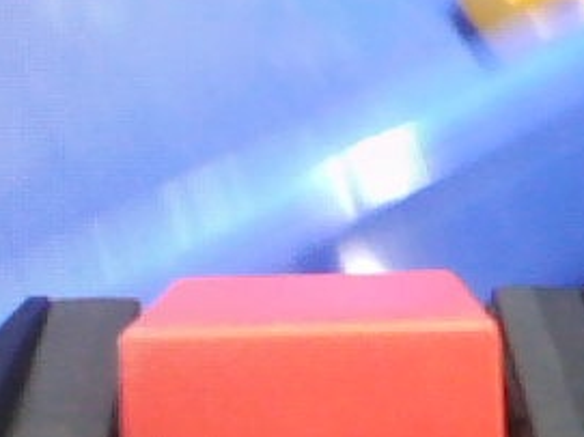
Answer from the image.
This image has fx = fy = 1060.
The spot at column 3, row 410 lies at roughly 9.9 centimetres from the camera.
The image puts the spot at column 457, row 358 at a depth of 9.8 centimetres.
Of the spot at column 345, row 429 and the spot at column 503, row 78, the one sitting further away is the spot at column 503, row 78.
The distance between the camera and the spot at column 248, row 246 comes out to 22.5 centimetres.
